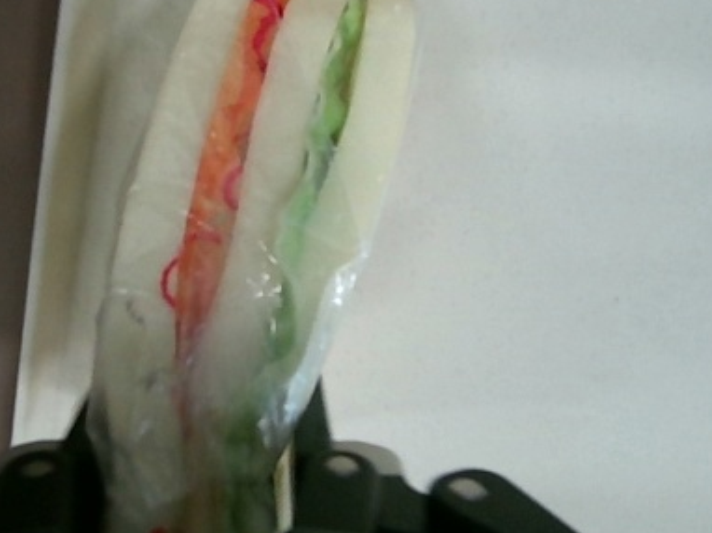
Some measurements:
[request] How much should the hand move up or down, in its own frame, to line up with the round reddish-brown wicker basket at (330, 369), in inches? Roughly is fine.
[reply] I don't see the round reddish-brown wicker basket anywhere in the frame.
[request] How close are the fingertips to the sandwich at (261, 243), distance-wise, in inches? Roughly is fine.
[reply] 2 inches
